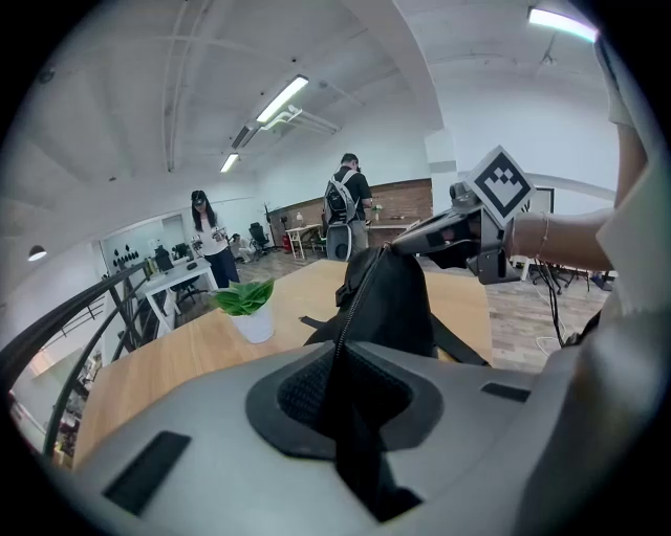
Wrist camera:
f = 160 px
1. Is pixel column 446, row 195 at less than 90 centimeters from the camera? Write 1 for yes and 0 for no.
0
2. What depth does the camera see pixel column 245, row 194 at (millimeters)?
Maybe 4761 millimeters.
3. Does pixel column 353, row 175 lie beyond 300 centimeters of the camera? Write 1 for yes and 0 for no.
0
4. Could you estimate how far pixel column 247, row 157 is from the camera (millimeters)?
The camera is 3729 millimeters from pixel column 247, row 157.
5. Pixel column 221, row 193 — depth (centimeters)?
429.1 centimeters, roughly.
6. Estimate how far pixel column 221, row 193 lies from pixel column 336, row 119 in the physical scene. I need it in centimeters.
Estimated: 418.9 centimeters.
